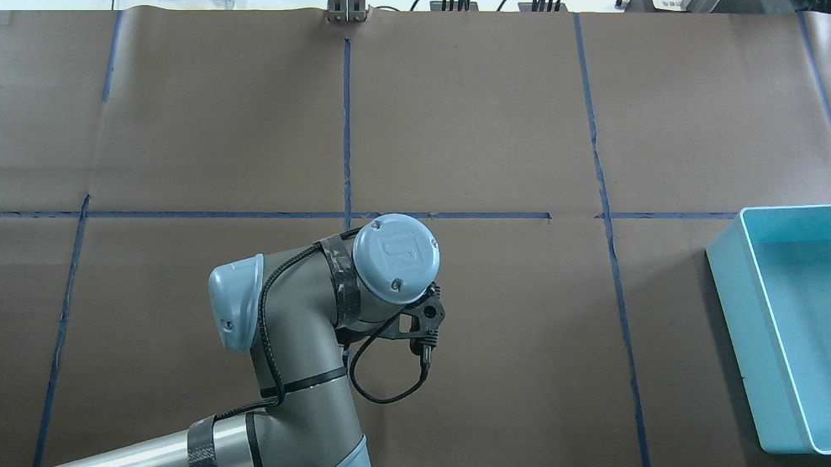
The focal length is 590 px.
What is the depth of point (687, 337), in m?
0.83
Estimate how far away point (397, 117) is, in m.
0.97
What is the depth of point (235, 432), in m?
0.47
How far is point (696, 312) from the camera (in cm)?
85.1
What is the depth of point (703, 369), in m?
0.82
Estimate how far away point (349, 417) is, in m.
0.49
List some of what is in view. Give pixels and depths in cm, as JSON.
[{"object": "aluminium frame post", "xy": [345, 2], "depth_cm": 99.1}]
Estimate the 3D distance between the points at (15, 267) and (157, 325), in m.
0.23
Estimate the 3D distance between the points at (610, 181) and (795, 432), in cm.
42.7
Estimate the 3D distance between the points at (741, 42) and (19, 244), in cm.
123.5
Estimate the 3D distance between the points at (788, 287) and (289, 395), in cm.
78.4
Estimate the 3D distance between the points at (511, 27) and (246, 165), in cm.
52.7
